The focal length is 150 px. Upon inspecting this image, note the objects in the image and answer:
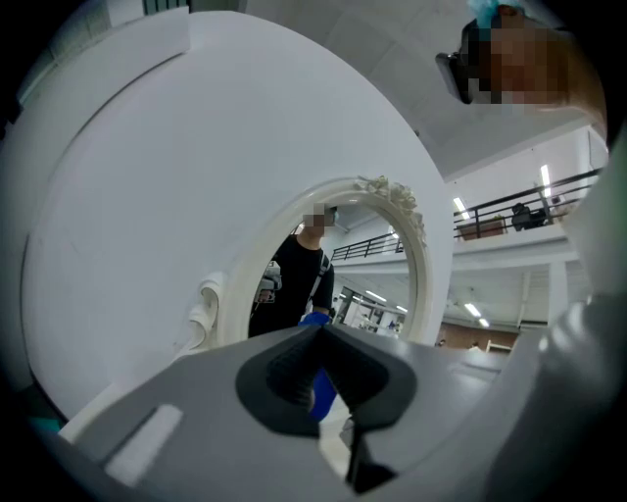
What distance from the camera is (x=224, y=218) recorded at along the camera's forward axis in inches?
9.38

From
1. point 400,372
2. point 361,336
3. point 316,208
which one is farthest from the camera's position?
point 316,208

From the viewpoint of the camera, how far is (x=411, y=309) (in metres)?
0.407

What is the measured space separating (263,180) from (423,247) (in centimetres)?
47.1

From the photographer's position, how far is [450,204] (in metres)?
0.664

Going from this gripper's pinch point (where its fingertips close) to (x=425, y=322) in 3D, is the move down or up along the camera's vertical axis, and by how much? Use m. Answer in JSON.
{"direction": "down", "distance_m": 0.162}

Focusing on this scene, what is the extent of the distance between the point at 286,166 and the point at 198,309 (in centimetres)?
32.5

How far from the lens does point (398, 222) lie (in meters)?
0.405

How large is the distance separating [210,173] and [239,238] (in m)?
0.151

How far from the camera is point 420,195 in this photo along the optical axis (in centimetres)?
50.4

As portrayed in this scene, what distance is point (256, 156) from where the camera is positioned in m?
0.266

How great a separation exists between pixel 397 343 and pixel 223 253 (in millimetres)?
269

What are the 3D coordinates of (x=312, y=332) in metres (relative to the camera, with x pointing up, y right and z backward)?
(-0.057, -0.003, -0.096)

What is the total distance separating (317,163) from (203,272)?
1.081ft

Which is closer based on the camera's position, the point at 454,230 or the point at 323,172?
the point at 323,172

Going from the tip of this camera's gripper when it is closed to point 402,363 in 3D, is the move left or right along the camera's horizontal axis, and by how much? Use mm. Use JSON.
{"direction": "right", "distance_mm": 31}

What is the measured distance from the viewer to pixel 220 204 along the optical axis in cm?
23.7

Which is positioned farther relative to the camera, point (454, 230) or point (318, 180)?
point (454, 230)

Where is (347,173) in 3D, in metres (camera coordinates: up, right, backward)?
(0.200, 0.077, -0.343)

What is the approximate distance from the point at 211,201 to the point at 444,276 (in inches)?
32.99

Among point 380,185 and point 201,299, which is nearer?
point 201,299

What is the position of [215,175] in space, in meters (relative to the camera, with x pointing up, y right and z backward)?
(0.149, -0.198, -0.235)

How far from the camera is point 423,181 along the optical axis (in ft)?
1.776

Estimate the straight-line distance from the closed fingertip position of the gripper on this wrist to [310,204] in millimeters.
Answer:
223

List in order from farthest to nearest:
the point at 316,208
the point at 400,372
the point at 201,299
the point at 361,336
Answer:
the point at 316,208 > the point at 201,299 > the point at 361,336 > the point at 400,372

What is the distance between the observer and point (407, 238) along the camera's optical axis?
418 mm

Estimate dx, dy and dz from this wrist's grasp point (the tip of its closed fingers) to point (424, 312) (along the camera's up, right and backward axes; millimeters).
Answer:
(-130, 321, -264)
